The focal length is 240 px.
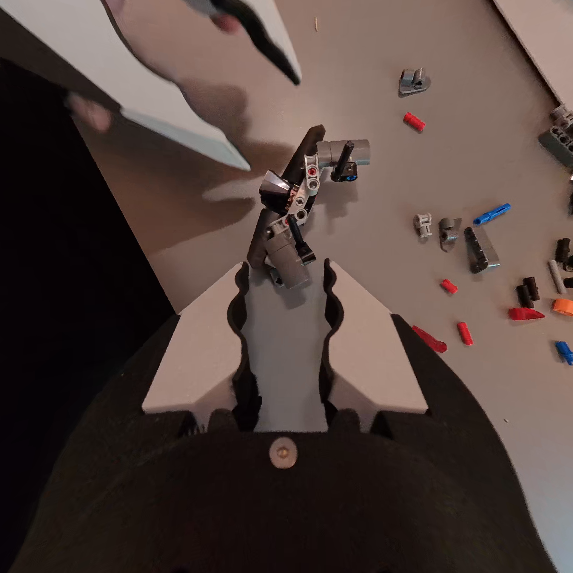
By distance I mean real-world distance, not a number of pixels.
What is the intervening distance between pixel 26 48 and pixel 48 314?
0.449 ft

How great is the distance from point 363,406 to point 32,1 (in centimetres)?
16.5

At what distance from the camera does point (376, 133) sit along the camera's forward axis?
171 millimetres

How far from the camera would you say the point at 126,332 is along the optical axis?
169mm

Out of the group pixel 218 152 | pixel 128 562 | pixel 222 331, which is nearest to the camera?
pixel 128 562

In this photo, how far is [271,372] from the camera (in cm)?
16.4

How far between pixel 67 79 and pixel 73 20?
0.018m

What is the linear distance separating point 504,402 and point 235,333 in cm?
19.4

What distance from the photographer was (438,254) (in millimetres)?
168

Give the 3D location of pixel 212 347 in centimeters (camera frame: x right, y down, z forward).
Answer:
(-2.4, 2.0, 7.8)

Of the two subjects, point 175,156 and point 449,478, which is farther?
point 175,156

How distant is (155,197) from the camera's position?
0.169 meters

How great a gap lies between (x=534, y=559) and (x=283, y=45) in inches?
7.34

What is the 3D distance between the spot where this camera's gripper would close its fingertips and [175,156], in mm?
112

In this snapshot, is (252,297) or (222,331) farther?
(252,297)

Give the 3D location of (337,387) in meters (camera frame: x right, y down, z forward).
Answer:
(0.015, 0.030, 0.070)

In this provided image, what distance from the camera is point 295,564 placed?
0.121ft

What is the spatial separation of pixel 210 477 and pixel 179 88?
14.2 cm

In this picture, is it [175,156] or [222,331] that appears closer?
[222,331]

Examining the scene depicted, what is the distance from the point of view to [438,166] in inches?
6.70

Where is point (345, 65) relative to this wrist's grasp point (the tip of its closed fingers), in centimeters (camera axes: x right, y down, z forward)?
(4.2, -14.4, 2.1)

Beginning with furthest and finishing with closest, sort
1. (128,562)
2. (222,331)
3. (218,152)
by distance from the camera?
(218,152) → (222,331) → (128,562)

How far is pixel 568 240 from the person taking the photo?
0.163 metres

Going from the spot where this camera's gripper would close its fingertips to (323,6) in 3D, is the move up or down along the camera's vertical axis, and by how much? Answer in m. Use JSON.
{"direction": "up", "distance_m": 0.189}

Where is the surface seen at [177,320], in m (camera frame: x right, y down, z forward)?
(-0.040, 0.012, 0.089)

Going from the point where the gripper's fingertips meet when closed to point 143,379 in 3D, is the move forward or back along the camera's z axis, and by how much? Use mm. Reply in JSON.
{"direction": "back", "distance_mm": 85}

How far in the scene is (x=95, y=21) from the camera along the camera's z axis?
87 mm
